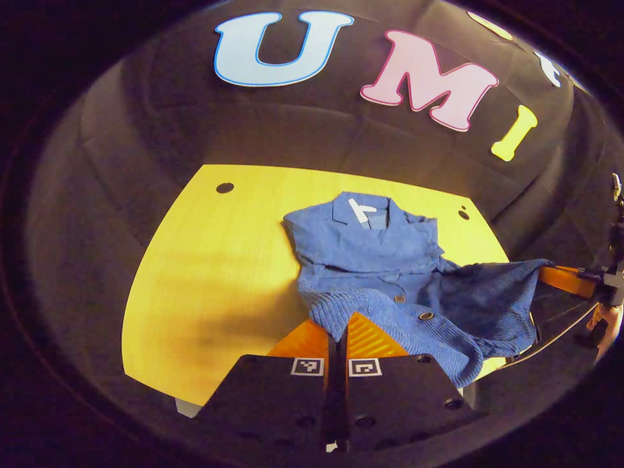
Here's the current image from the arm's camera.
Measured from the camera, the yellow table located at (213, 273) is 38 centimetres away.
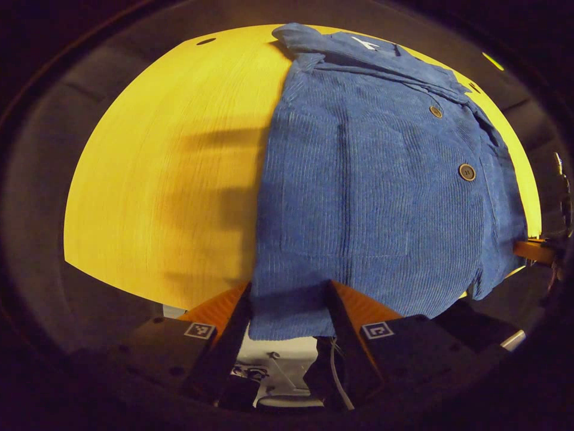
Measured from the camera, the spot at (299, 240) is 14 centimetres away.
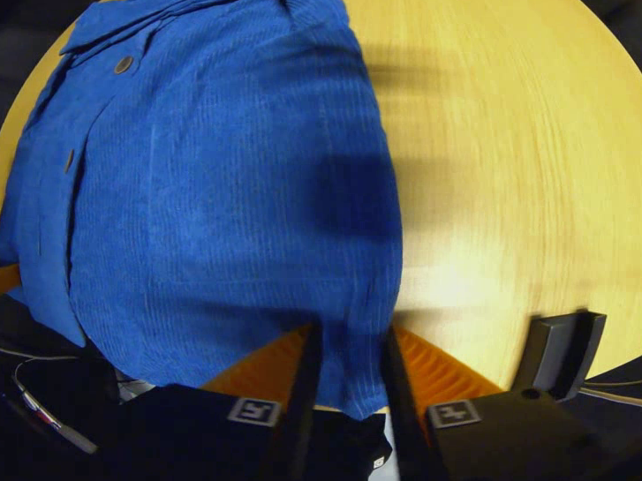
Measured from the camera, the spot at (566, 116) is 12 centimetres away.
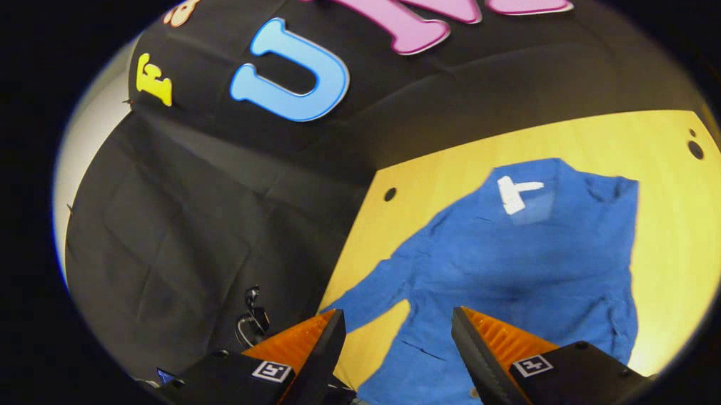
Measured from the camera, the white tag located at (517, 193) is 35 centimetres away.
